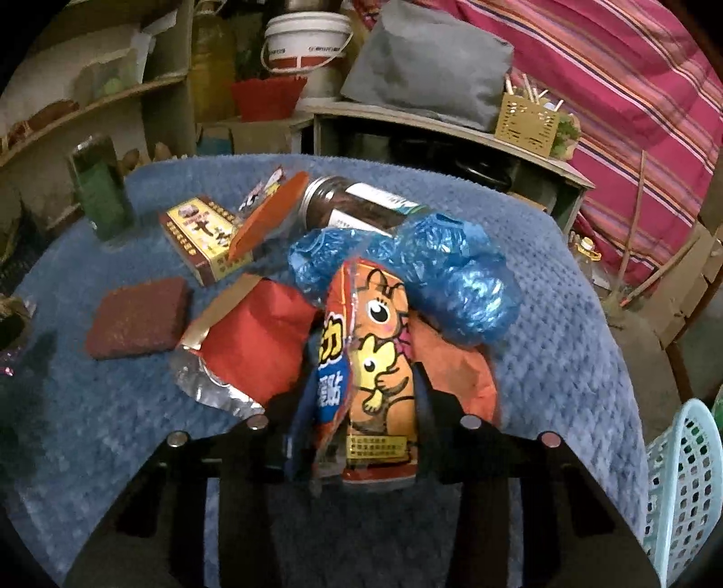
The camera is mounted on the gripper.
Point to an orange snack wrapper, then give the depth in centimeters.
(374, 353), 10.5 cm
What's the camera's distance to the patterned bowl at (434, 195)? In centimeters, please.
Patterned bowl not visible.
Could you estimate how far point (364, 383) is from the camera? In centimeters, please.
9.7 cm.
